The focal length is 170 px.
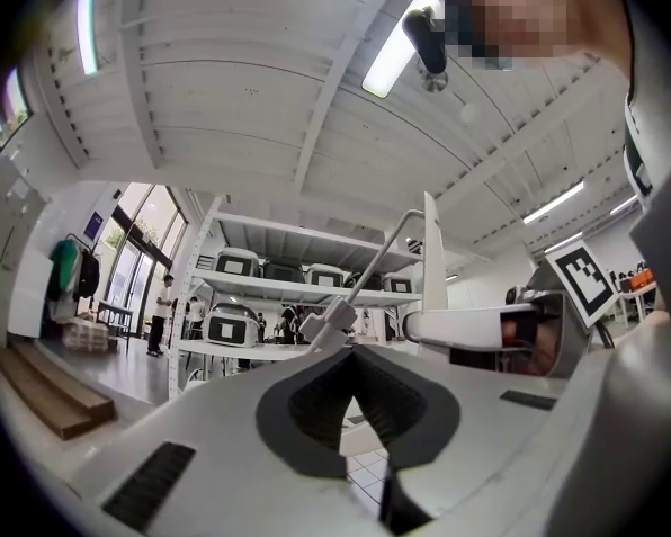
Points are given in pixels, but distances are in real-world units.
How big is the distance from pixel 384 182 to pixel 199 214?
4928mm

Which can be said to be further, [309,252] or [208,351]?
[309,252]

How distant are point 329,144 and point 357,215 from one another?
943 mm

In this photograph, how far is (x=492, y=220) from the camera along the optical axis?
2.464 metres

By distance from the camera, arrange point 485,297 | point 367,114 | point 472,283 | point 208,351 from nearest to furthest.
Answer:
point 208,351 < point 367,114 < point 485,297 < point 472,283

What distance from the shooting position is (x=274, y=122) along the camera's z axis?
3.959ft

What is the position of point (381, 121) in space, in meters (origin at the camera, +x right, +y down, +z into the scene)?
(0.404, -1.348, 1.219)

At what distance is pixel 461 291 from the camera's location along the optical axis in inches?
168.30

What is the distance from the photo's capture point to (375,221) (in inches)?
88.53

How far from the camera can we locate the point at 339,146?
1.497 metres

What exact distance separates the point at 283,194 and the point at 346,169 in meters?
0.791

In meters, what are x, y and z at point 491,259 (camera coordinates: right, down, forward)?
(4.056, -0.224, 3.455)

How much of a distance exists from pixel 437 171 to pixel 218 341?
103.75 inches

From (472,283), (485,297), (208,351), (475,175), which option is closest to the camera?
(208,351)

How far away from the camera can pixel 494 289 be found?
10.814 ft

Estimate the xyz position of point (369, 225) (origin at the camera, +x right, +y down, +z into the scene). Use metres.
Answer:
(0.494, -0.620, 2.375)

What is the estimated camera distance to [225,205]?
11.083 feet

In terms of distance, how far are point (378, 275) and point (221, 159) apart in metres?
2.065

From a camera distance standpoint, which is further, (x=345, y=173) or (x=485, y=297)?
(x=485, y=297)

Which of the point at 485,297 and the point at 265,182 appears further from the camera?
the point at 485,297

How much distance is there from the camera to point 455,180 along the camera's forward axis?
1.787m

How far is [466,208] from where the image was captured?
2.267 meters

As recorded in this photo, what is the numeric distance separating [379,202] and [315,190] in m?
0.915
